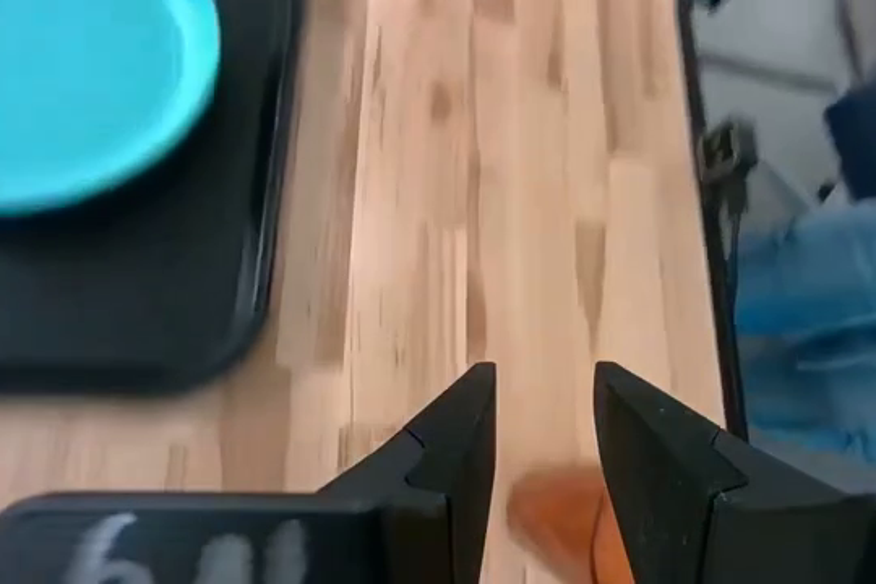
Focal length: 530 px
- After going 30 inches forward, am I still short of the plate seen at column 98, row 65? Return JSON.
- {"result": false}
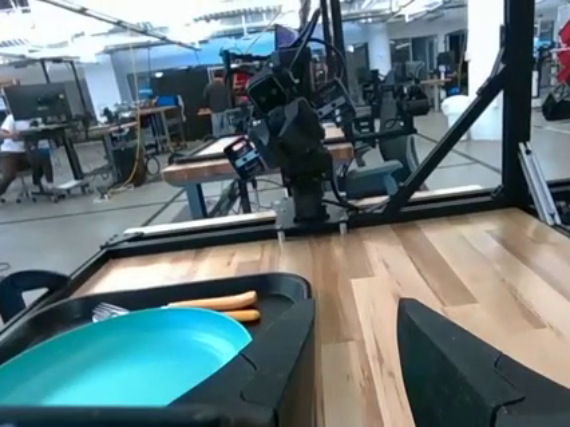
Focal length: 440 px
- After going 20 inches forward, am I still short of the plate seen at column 130, row 360? Return JSON.
- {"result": false}
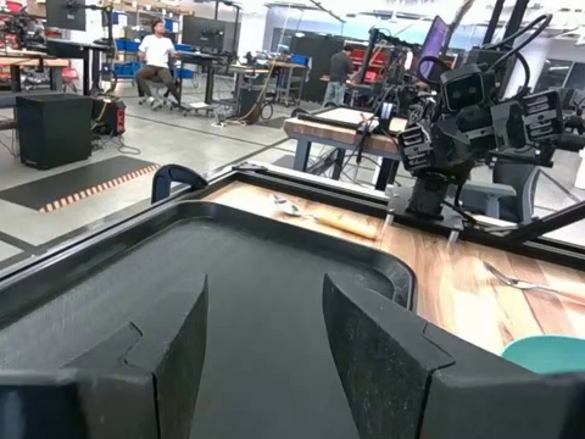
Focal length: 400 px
- After going 3 inches forward, am I still short of the tray seen at column 34, row 322? Return JSON.
- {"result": true}
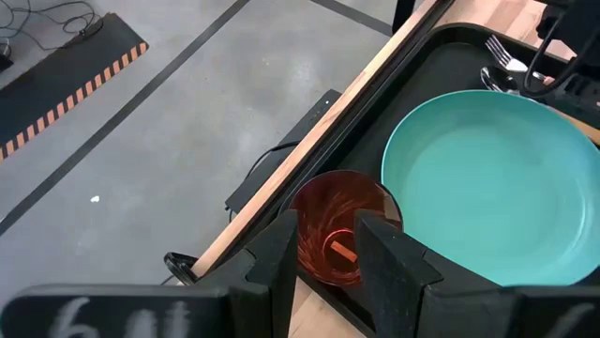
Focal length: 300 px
- After going 9 inches forward, am I still short of the tray seen at column 432, row 69? Return JSON.
- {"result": true}
